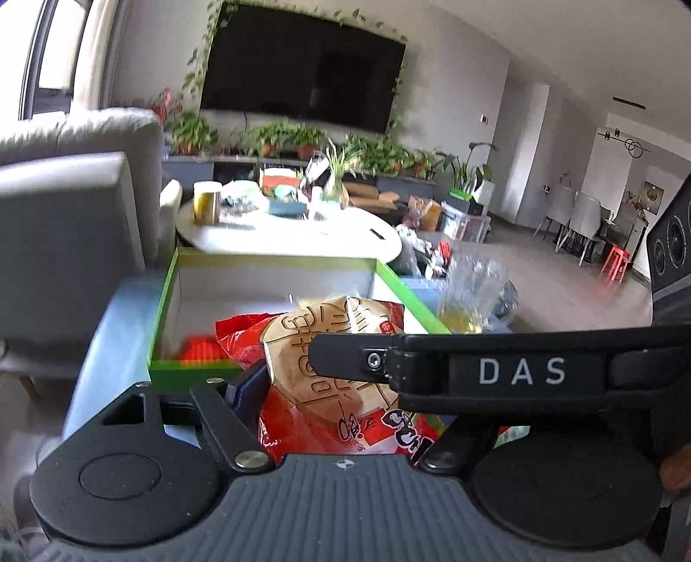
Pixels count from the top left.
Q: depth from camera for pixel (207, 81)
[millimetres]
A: 1855 millimetres.
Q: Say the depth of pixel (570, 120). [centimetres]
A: 351.8 centimetres.
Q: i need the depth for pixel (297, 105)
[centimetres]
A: 222.9 centimetres.
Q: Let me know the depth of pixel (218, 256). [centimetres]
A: 37.4 centimetres.
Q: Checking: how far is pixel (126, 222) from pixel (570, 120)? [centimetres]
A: 544.6 centimetres.
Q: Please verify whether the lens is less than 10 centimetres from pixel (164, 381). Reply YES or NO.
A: NO.
